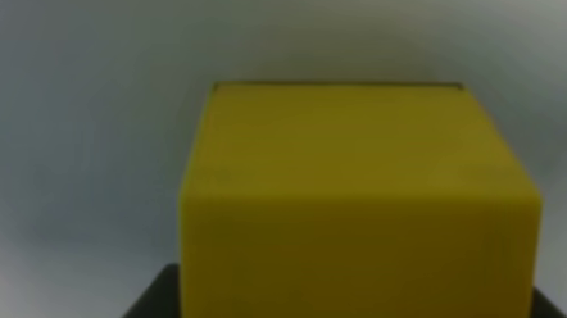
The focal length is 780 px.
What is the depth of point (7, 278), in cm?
15.6
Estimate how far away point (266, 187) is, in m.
0.09
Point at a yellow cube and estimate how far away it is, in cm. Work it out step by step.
Pixel: (355, 242)
Edge pixels: (181, 246), (536, 246)
Size in pixels = 536 - 181 = 355 px
Actual size ~ 4.1 cm
Distance from the camera = focal length * actual size / size in pixels = 780 * 4.1 / 355 = 9.0 cm
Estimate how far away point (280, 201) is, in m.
0.09
